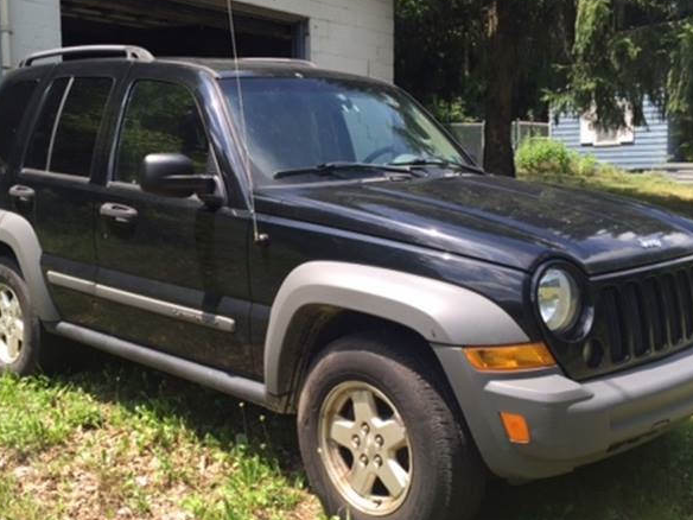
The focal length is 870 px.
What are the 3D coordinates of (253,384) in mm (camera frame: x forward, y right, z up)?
(3876, -418, -556)

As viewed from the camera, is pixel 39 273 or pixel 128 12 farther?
pixel 128 12

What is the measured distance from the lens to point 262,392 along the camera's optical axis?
3810mm

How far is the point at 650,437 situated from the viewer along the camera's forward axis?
3514 millimetres

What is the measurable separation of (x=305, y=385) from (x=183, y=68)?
1815mm

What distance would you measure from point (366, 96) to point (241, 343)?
5.72 ft

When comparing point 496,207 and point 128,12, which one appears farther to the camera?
point 128,12

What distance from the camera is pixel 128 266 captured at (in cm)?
440

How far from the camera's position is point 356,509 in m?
3.53

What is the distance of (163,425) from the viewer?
4580mm

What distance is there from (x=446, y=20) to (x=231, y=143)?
1145 cm

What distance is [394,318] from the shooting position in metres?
3.27

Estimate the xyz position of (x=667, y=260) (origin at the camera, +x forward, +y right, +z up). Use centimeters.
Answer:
(371, 134, 0)

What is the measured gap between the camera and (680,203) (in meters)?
16.9

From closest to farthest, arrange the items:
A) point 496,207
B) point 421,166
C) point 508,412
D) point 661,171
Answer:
point 508,412 < point 496,207 < point 421,166 < point 661,171

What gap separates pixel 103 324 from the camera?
4621 mm

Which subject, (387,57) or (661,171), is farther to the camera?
(661,171)

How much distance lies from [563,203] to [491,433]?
4.45 ft

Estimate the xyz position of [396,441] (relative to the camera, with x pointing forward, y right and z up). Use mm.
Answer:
(3383, 194, -702)

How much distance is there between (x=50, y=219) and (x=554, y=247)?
2.91 metres

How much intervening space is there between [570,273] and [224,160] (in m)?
1.65

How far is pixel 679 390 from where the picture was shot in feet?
11.3

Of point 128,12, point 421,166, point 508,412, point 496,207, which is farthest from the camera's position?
point 128,12
